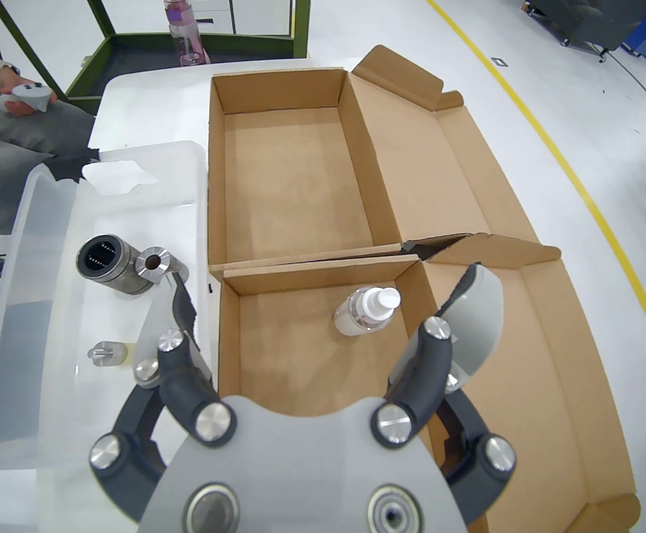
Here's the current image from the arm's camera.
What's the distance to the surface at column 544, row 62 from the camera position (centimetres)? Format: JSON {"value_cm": 182.9}
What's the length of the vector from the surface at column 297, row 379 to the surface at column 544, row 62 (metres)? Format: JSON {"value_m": 3.160}
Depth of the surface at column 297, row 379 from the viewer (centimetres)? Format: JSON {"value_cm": 27.4}
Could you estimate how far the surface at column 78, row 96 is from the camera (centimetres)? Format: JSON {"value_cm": 64.0}
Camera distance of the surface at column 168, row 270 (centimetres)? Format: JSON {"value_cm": 26.8}
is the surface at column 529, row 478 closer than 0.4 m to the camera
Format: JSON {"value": true}
